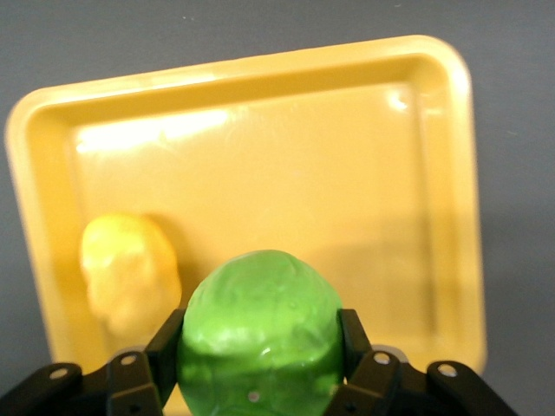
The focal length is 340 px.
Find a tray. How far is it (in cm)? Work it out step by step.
Pixel: (328, 155)
Edges: (24, 228), (476, 201)
Apparent size = √((476 - 24)² + (228 - 201)²) = 453 px
Physical size ≈ 33.9 cm
Depth = focal length × physical size / apparent size = 340 × 33.9 / 453 = 25.4 cm
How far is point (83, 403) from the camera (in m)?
0.101
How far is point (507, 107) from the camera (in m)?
0.256
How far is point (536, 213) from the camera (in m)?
0.264
